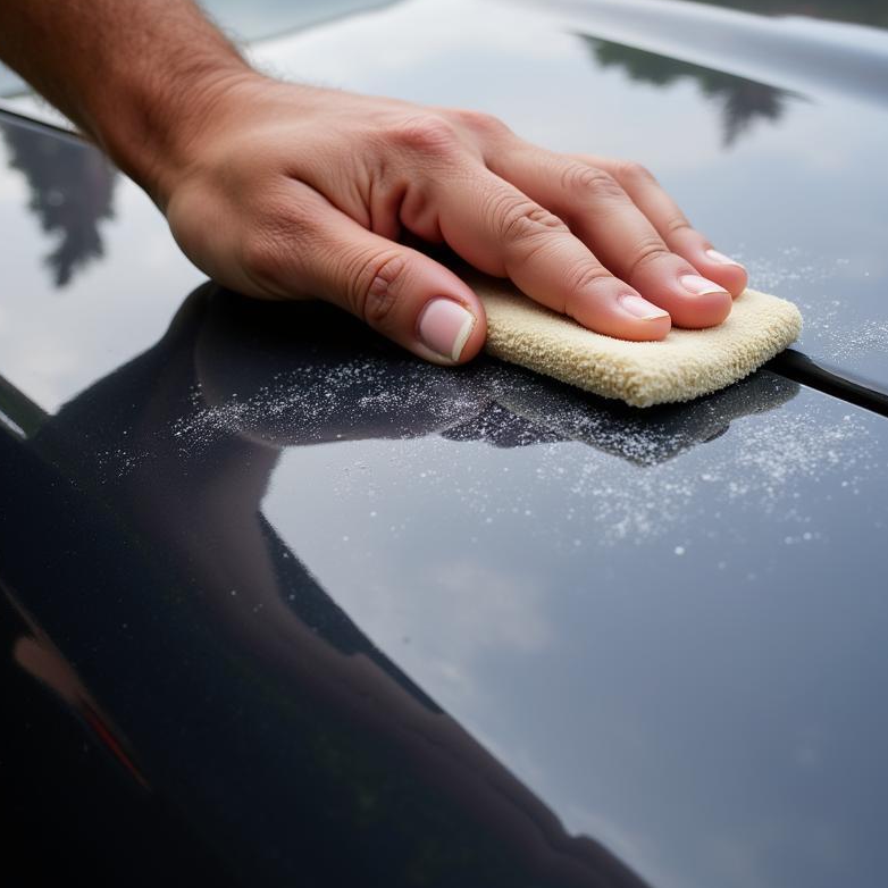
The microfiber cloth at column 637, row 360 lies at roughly 0.555 meters from the camera.
